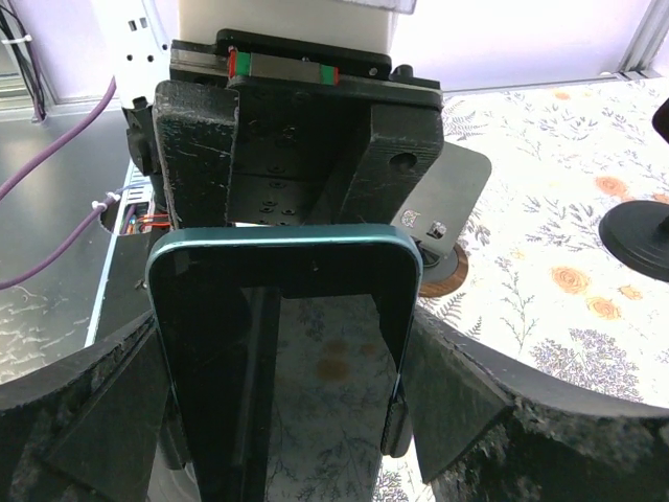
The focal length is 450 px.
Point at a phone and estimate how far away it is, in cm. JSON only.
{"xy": [284, 300], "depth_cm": 11.8}
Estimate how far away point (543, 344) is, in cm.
40.5
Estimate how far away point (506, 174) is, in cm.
57.4
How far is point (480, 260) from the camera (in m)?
0.477
